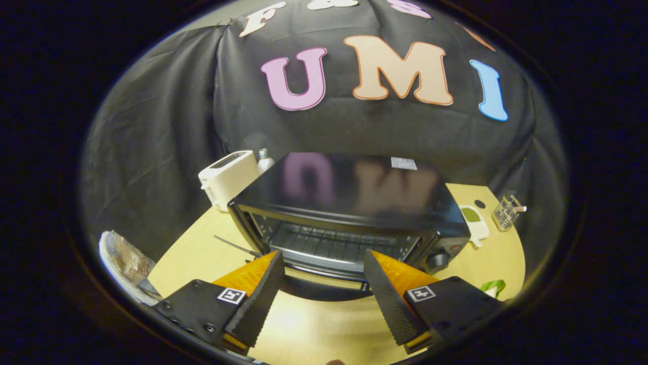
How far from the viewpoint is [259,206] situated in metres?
0.203

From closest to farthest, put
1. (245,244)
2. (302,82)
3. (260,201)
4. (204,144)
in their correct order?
(260,201) → (245,244) → (302,82) → (204,144)

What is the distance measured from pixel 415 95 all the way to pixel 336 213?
52.8 centimetres

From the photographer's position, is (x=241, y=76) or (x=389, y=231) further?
(x=241, y=76)

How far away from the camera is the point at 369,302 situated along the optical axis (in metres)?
0.231

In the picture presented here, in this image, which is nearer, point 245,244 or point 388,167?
point 388,167

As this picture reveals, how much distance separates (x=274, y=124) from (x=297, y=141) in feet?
0.444

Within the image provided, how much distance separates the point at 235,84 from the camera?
534 mm

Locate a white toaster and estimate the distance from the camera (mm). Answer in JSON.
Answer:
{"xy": [228, 177], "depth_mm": 438}

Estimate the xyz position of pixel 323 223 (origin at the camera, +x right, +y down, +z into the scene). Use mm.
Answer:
(-5, 44, 182)

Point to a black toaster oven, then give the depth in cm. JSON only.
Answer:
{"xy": [354, 192], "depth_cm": 21.8}

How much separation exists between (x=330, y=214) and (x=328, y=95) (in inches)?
20.68

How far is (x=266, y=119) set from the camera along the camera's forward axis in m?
0.630

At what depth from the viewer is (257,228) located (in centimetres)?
24.9

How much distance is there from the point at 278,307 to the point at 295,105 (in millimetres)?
719

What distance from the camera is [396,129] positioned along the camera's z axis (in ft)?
1.686

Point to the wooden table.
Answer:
(314, 329)

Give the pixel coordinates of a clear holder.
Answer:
(506, 213)

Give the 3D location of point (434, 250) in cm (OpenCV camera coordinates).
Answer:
(13.0, 8.6, 16.0)

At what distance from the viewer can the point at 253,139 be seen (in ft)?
2.309

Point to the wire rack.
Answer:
[329,243]

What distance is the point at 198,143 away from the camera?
0.589m

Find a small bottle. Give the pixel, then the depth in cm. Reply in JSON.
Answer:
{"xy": [264, 159], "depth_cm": 47.1}
